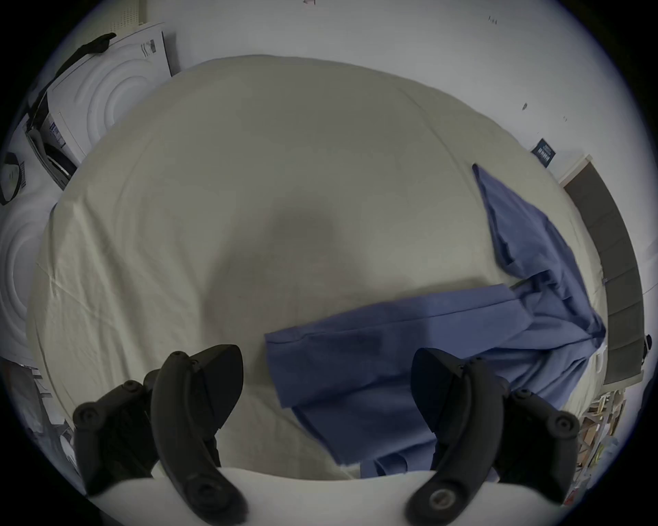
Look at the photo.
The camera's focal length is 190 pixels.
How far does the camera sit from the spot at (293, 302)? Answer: Along the camera's viewing axis, the spot at (293, 302) is 12.3 cm out.
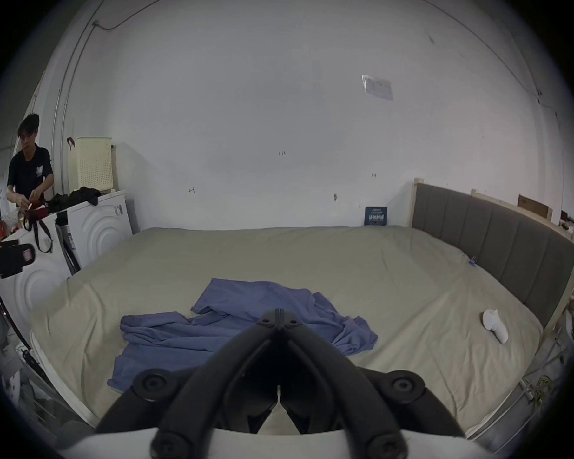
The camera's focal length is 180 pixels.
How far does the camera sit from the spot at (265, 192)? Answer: Along the camera's viewing axis, the spot at (265, 192) is 113.0 cm out.
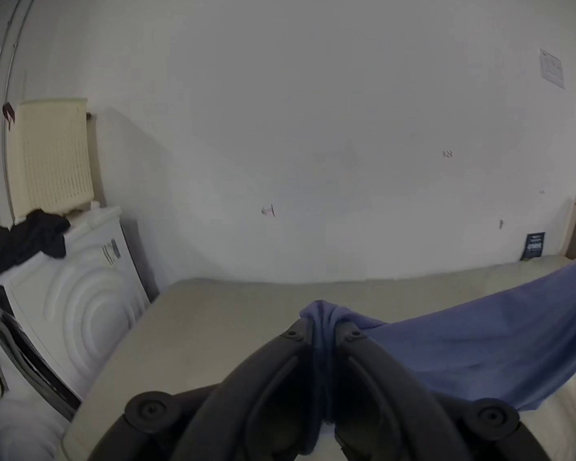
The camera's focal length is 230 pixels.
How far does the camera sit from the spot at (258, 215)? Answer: Along the camera's viewing axis, the spot at (258, 215) is 81.5 cm out.
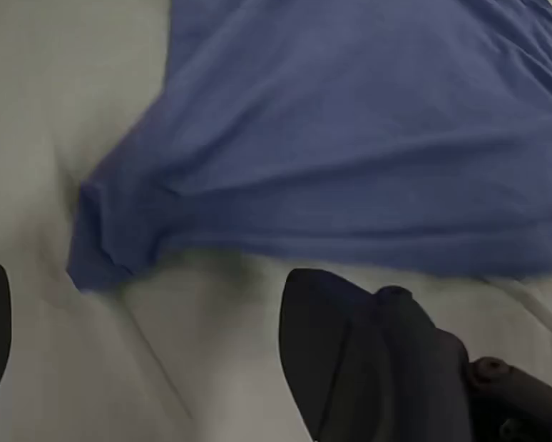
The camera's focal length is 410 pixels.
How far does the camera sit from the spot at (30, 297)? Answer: Along the camera's viewing axis, the spot at (30, 297) is 14.8 cm out.
